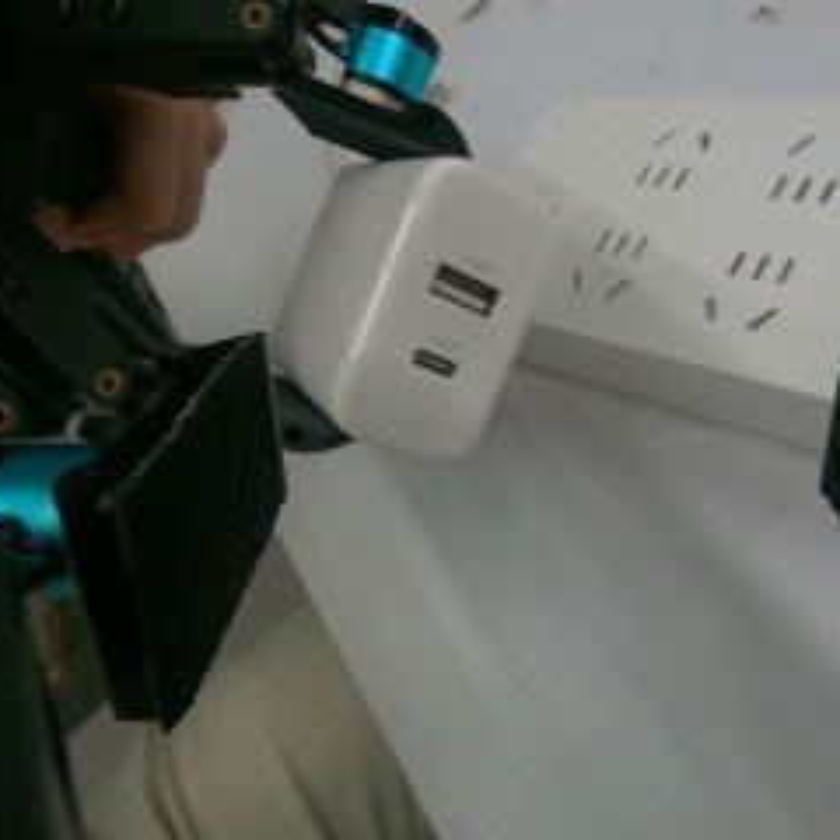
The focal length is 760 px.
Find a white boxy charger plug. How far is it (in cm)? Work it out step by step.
Location: (414, 292)
Endpoints: (356, 436), (465, 163)
Span in the image = √((465 − 356)² + (436 − 163)²) = 294 px
Physical span ≈ 4.6 cm
Depth = focal length × physical span ÷ span in the image = 760 × 4.6 ÷ 294 = 11.9 cm
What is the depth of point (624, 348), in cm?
19.7
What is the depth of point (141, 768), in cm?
37.4
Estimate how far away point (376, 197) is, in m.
0.129
